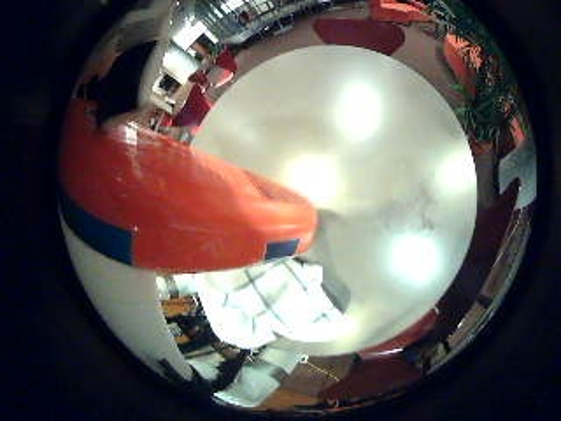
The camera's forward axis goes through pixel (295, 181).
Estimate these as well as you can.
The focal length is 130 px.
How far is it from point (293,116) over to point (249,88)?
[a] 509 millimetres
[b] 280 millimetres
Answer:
[b]
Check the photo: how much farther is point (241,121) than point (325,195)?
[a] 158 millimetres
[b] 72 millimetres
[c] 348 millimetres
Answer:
[a]
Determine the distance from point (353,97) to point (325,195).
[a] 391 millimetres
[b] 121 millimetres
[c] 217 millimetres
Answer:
[c]
